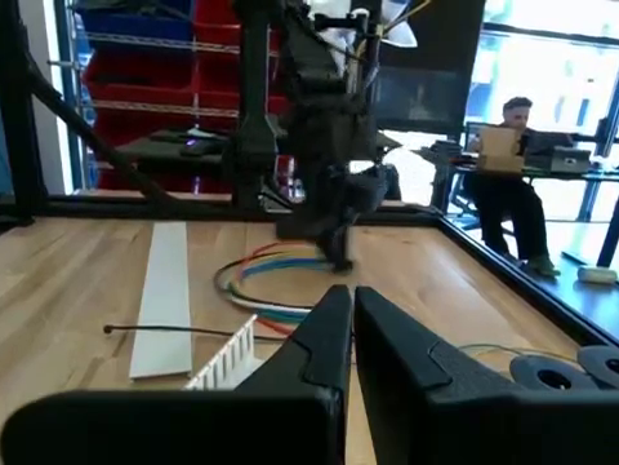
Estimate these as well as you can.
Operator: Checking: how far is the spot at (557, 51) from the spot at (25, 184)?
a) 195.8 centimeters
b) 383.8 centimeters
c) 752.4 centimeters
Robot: b
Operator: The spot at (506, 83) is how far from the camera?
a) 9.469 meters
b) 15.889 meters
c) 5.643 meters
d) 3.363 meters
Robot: d
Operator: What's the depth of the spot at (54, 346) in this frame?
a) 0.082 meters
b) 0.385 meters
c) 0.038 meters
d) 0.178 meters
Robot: b
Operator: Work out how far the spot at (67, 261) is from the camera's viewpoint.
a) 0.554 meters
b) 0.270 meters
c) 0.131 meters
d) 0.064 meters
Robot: a
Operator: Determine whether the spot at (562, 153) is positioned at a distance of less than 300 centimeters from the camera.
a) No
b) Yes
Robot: b
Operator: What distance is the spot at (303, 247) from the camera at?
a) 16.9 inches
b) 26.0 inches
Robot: b
